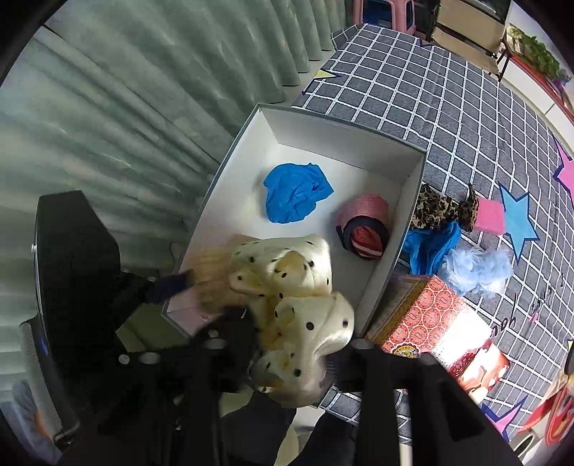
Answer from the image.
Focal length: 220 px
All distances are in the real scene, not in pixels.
Input: Tell me the distance between the spot at x=424, y=157 and the spot at x=357, y=101.
Output: 187 millimeters
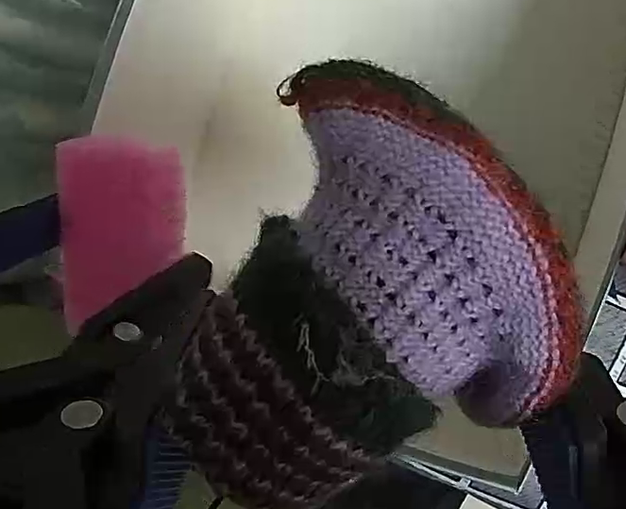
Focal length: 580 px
Input: Tell me the distance between the spot at x=168, y=359 and the spot at x=606, y=190.
Output: 178 millimeters
